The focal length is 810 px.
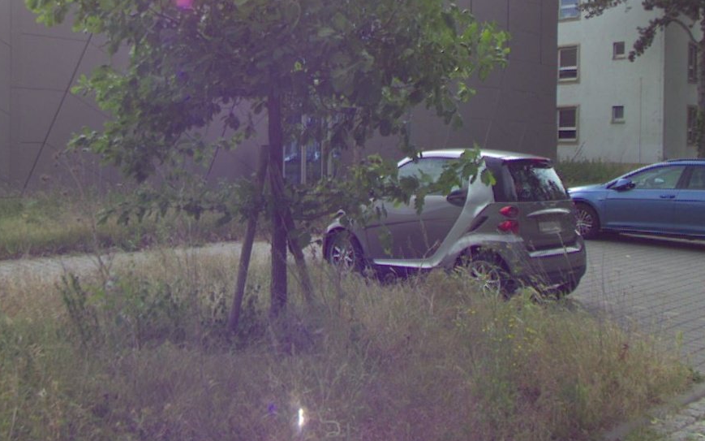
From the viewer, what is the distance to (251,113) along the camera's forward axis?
6.95 meters

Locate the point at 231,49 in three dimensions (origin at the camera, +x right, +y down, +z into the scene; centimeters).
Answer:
(-81, -110, 529)

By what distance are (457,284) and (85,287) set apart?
10.9 ft

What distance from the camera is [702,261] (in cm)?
1295

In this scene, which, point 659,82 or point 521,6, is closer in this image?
point 521,6

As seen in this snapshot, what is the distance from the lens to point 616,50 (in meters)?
47.8

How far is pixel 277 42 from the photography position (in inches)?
208

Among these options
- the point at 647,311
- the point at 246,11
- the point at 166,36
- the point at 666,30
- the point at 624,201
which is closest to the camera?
the point at 166,36

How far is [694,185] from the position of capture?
1439cm

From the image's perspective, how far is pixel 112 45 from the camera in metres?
5.23

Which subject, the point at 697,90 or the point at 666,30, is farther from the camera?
the point at 697,90

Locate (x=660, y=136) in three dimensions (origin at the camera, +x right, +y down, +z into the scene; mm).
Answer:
(16049, -4455, 46709)

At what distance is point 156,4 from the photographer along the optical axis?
5258 mm

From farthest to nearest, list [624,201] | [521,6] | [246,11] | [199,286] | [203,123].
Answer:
[521,6]
[624,201]
[199,286]
[203,123]
[246,11]

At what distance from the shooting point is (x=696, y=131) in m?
50.1

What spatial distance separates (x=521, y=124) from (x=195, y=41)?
100 ft

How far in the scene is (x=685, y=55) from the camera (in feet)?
157

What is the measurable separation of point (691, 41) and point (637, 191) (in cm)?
3732

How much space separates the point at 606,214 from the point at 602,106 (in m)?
35.1

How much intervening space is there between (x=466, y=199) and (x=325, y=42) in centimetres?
403

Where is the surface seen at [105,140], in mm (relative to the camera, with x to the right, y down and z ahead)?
(-2112, -654, 6647)

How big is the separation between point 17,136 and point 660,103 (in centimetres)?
3787
